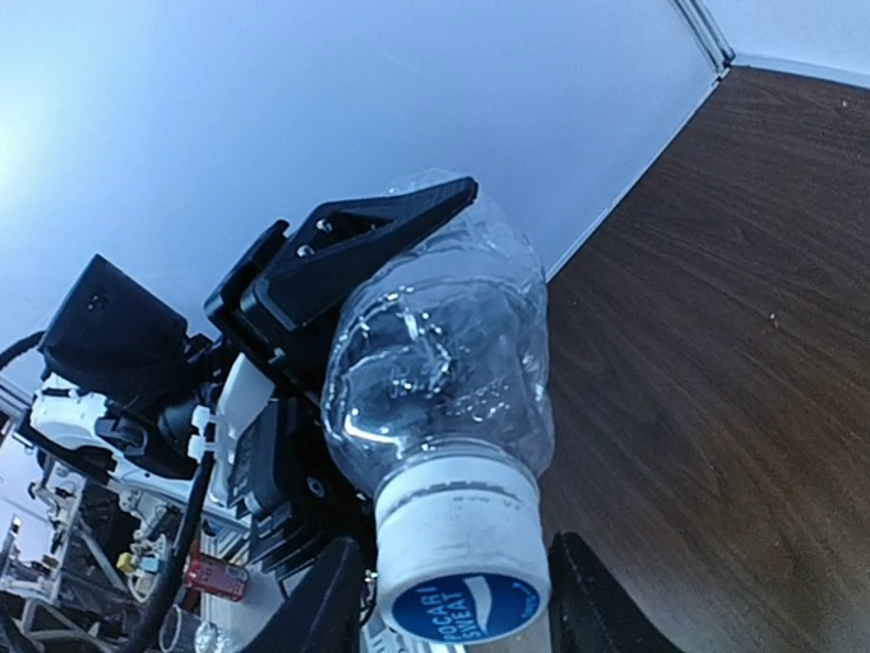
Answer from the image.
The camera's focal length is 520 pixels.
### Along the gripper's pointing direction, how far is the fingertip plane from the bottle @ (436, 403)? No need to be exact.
3 centimetres

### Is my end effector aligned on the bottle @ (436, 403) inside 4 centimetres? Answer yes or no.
Yes

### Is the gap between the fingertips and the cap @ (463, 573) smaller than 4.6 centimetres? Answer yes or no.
Yes

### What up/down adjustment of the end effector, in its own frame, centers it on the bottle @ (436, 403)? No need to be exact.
Up 2 centimetres

